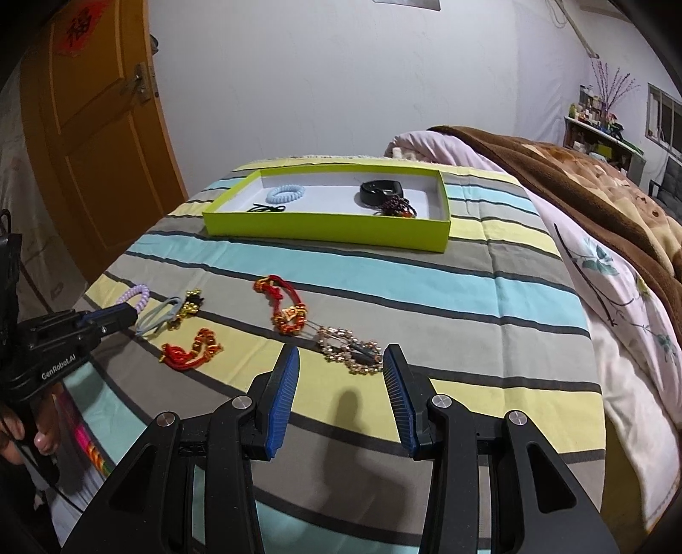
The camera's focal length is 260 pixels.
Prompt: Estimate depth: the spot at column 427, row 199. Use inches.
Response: 12.4 inches

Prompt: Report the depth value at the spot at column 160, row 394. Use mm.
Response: 147 millimeters

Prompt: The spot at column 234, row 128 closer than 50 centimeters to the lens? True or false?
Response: False

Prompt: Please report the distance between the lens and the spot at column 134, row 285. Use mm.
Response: 247 millimeters

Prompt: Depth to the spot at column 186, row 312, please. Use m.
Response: 0.204 meters

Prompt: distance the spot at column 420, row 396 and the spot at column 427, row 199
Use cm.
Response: 29.1 centimeters

